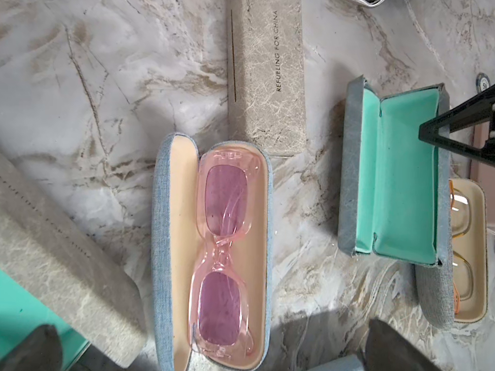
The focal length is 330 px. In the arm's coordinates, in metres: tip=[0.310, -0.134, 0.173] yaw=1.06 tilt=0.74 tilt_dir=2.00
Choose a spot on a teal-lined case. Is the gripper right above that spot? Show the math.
Teal-lined case: at (392, 174)
Going straight down, the gripper lands at: (114, 258)
Error right in the picture ≈ 0.277 m
Error up in the picture ≈ 0.056 m
Picture right, in the arm's axes = (cos(yaw), sin(yaw)) = (cos(1.06), sin(1.06)) = (0.489, 0.872)
Picture up, in the arm's axes = (-sin(yaw), cos(yaw)) = (-0.872, 0.489)
Move = error right * picture right + error up * picture up = 0.277 * (0.489, 0.872) + 0.056 * (-0.872, 0.489) = (0.087, 0.269) m
Goal = tip + move = (0.310, -0.134) + (0.087, 0.269) = (0.397, 0.135) m
Distance to move = sqrt(0.087^2 + 0.269^2) = 0.283 m
Lined up (within 0.02 m)? 0.283 >= 0.02, so no
